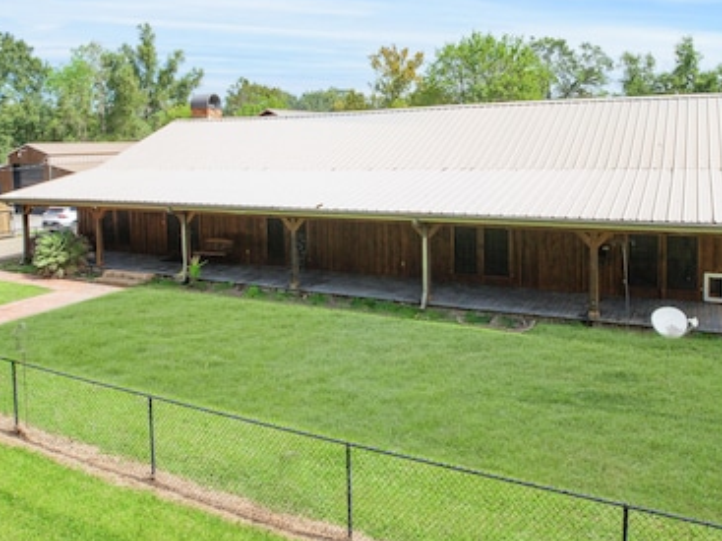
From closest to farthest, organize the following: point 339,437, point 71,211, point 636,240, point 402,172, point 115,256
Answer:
1. point 339,437
2. point 636,240
3. point 402,172
4. point 115,256
5. point 71,211

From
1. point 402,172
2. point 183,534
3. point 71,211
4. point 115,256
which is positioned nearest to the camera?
point 183,534

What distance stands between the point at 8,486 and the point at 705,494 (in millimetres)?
7564

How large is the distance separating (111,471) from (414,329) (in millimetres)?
6921

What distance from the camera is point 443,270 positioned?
1848 centimetres

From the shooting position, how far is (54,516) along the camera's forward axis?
7874 millimetres

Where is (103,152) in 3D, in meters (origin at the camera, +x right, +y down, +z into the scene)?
(-14.35, -6.61, 41.01)

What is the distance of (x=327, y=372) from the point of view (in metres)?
12.1

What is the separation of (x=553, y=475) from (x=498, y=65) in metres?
53.1

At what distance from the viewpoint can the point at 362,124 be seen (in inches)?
911

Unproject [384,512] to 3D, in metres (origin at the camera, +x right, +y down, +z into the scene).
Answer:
(0.24, 2.45, 7.76)

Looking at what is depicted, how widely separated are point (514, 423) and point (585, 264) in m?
7.78

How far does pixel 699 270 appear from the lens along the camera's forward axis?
51.8ft

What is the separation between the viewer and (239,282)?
1928 cm

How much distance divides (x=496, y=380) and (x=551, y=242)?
20.6ft

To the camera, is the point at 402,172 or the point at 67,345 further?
the point at 402,172

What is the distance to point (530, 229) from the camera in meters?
17.1

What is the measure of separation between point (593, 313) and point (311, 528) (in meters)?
8.87

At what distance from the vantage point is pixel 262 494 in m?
8.26

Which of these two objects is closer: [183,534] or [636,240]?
[183,534]

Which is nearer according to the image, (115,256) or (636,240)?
(636,240)

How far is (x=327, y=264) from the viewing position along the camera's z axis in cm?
2022

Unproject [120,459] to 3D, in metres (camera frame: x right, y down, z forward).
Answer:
(-2.92, 2.28, 9.27)
